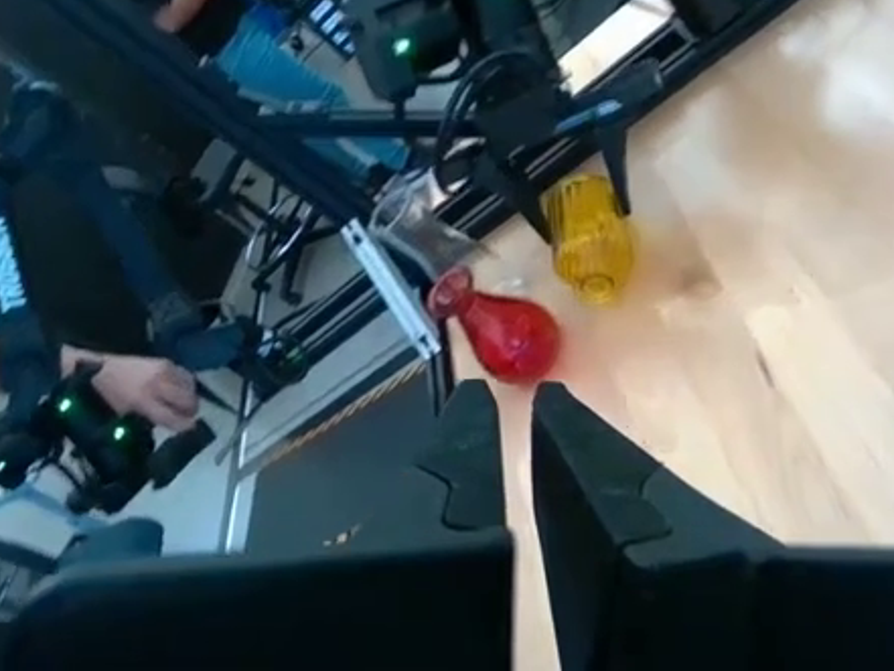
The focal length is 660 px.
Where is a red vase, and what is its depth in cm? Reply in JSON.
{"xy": [511, 327], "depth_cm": 49.3}
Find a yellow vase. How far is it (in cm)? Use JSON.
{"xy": [588, 226], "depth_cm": 48.7}
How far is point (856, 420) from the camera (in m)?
0.34
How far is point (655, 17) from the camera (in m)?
0.64
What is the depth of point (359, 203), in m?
0.62
